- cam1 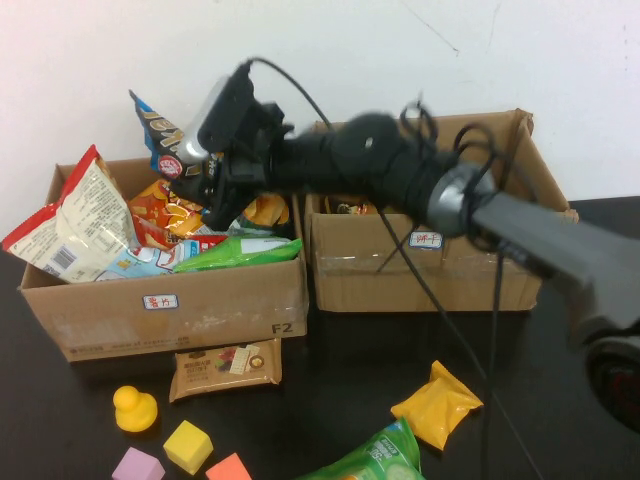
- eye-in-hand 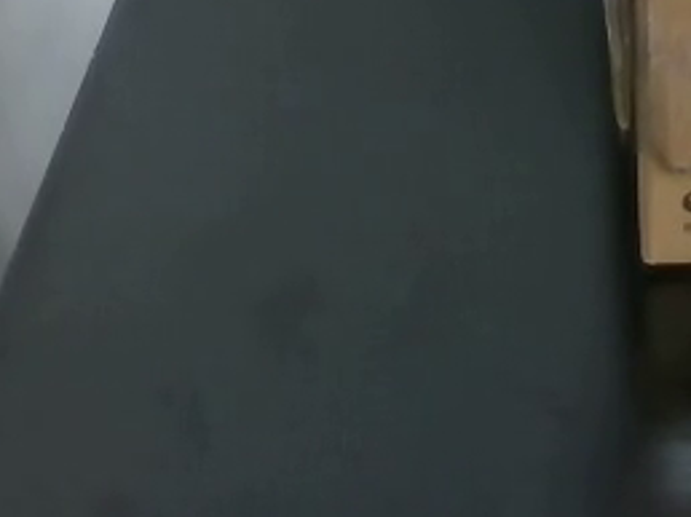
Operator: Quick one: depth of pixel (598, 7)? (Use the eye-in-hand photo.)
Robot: 0.532 metres
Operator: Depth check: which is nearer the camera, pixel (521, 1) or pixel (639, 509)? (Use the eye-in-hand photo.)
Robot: pixel (639, 509)
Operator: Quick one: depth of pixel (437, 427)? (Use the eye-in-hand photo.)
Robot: 0.405 metres
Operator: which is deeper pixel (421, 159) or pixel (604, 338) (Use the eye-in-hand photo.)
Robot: pixel (421, 159)
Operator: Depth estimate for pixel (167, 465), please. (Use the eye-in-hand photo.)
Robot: 0.409 metres
